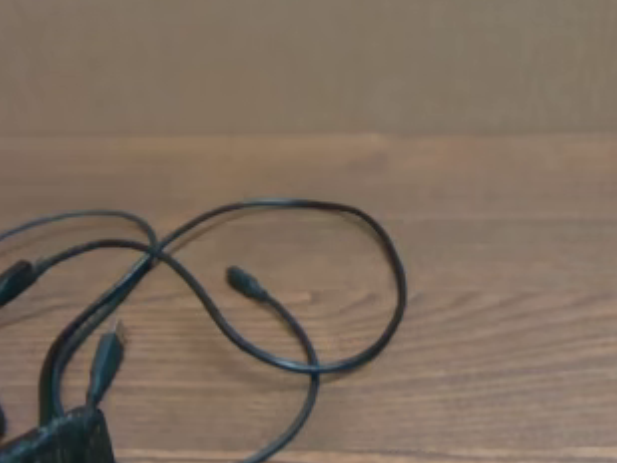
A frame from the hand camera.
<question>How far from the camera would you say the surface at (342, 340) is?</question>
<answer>14.6 inches.</answer>
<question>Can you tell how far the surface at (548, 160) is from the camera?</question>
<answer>21.0 inches.</answer>
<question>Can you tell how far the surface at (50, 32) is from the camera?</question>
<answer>25.1 inches.</answer>
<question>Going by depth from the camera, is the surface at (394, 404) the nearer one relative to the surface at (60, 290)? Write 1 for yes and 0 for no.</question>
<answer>1</answer>
